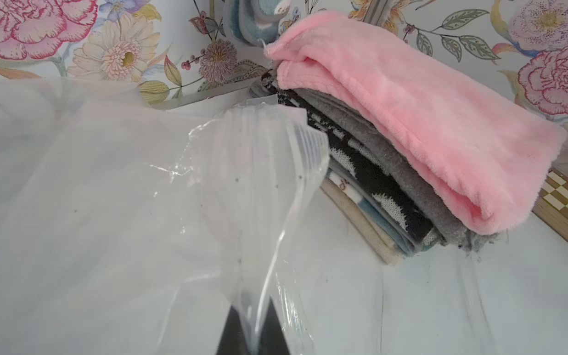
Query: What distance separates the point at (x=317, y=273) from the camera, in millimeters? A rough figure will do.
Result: 386 mm
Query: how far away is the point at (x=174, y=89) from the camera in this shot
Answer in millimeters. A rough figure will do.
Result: 534 mm
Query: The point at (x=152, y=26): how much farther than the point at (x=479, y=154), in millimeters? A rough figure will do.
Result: 100 mm
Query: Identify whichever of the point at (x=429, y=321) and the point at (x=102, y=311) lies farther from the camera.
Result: The point at (x=429, y=321)
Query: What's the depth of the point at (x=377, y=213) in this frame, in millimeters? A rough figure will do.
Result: 409 mm
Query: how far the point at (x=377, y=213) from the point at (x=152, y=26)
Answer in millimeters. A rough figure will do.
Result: 407 mm
